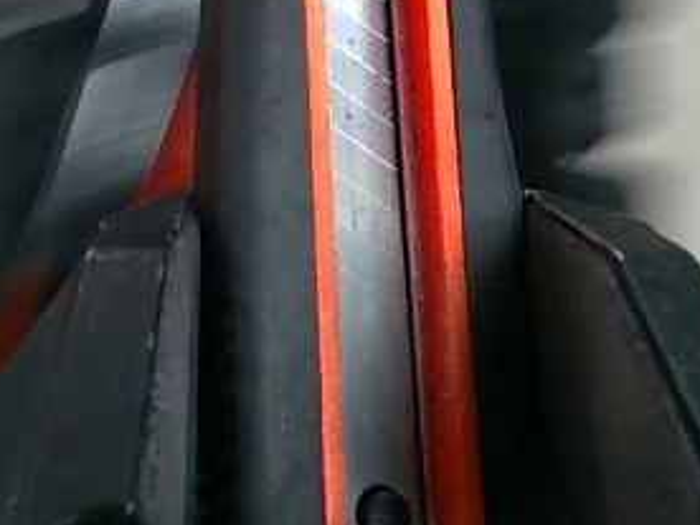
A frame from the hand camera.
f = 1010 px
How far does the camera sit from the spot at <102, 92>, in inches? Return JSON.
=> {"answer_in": 7.3}
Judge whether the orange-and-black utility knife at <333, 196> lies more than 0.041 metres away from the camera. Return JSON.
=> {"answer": true}
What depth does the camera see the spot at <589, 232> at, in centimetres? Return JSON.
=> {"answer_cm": 8.2}
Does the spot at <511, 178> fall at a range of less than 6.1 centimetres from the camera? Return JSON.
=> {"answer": false}
